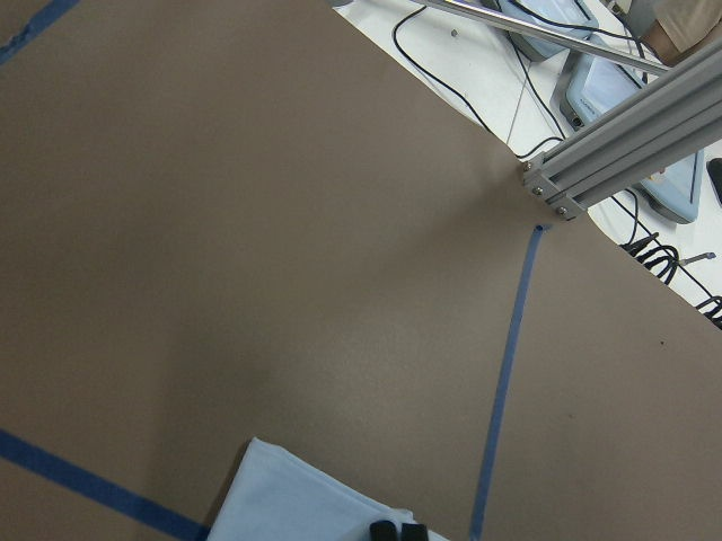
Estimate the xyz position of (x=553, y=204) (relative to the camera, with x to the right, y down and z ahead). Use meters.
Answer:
(0.184, -0.066, 0.505)

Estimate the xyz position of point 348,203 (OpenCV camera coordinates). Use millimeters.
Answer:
(-10, -53, 393)

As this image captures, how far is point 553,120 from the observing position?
775mm

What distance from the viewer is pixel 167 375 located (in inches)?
11.32

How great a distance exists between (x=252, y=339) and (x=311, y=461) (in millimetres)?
81

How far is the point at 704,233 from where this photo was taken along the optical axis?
35.05 inches

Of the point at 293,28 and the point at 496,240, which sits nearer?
the point at 293,28

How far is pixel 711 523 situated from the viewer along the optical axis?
1.569 ft

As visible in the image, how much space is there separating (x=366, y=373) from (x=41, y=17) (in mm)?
302

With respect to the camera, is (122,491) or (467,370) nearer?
(122,491)

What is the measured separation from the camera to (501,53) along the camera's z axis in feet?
2.519

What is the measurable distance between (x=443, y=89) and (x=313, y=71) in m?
0.297

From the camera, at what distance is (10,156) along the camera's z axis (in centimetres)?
28.6

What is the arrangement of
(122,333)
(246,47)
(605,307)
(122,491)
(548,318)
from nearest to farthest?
(122,491)
(122,333)
(246,47)
(548,318)
(605,307)

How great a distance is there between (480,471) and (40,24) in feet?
1.338

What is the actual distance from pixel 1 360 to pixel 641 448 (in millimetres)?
486

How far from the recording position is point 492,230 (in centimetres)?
46.4

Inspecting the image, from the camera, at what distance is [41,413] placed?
25.2 cm

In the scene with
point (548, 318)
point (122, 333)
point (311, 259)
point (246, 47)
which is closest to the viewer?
point (122, 333)

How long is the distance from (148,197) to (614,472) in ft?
1.368

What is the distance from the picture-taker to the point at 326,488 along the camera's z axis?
1.013ft

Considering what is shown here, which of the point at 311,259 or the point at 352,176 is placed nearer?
the point at 311,259

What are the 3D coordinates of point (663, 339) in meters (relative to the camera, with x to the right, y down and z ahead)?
(0.312, 0.069, 0.541)
